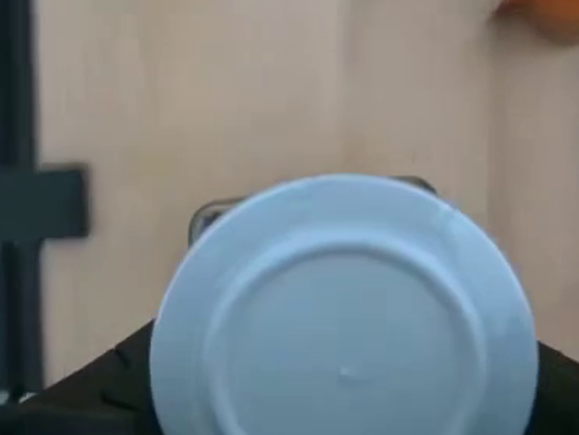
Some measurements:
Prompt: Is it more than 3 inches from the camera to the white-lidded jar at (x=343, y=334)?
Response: No.

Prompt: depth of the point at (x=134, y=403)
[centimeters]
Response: 6.1 centimeters.

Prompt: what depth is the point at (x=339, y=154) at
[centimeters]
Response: 16.7 centimeters.

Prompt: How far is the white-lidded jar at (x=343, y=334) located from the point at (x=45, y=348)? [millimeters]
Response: 159 millimeters.

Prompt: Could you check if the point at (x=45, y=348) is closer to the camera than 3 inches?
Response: No.

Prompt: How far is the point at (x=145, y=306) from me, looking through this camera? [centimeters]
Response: 17.7 centimeters.

